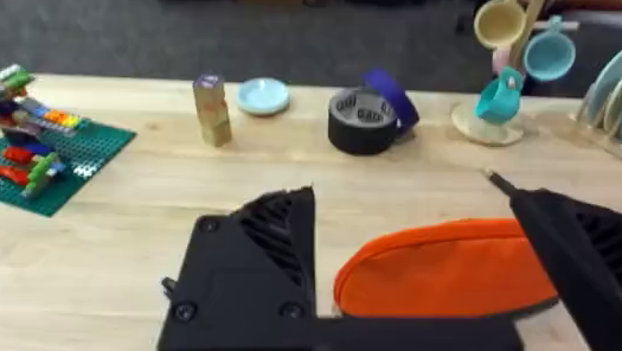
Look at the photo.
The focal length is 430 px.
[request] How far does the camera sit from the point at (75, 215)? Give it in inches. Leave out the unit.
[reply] 19.3
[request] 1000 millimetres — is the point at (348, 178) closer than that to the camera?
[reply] Yes
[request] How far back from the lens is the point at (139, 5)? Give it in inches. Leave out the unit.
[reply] 118.7
